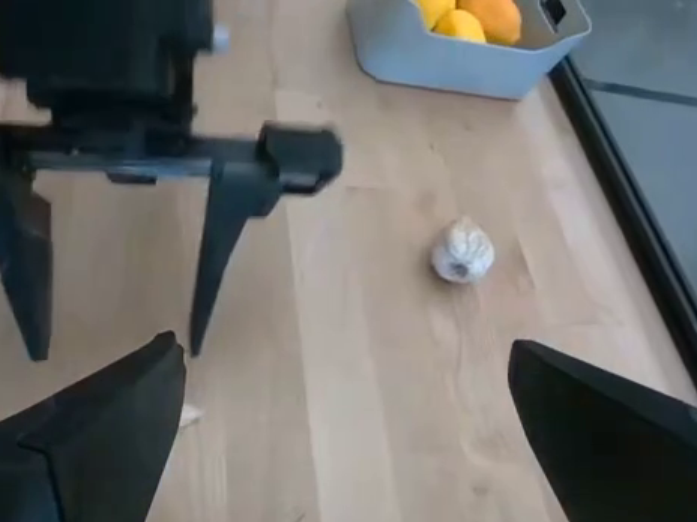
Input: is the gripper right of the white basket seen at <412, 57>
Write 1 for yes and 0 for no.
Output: 0
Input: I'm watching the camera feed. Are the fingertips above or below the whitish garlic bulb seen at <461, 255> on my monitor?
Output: below
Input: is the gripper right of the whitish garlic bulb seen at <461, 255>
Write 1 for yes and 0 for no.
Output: 0
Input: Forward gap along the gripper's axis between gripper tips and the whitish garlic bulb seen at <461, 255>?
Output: ~21.2cm
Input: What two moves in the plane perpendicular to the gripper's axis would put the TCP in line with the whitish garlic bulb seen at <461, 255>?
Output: 9.2cm to the right / 4.7cm down
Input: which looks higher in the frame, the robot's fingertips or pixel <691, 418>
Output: the robot's fingertips
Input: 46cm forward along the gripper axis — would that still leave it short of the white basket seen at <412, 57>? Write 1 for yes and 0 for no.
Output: 0
